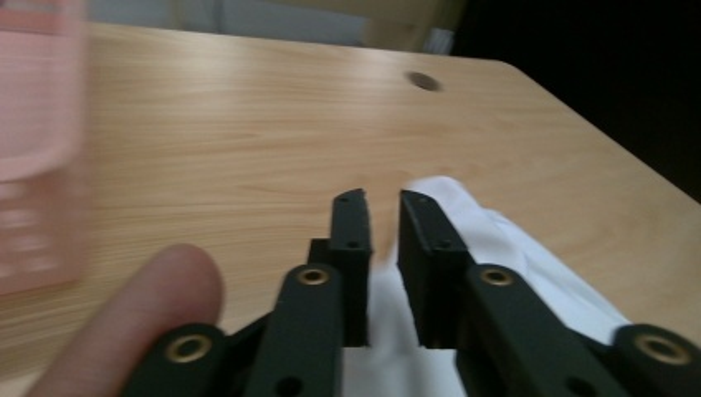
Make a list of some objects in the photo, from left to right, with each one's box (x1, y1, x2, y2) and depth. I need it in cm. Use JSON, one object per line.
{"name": "pink plastic basket", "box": [0, 0, 89, 293], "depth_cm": 12.7}
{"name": "white cloth", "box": [344, 177, 628, 397], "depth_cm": 18.9}

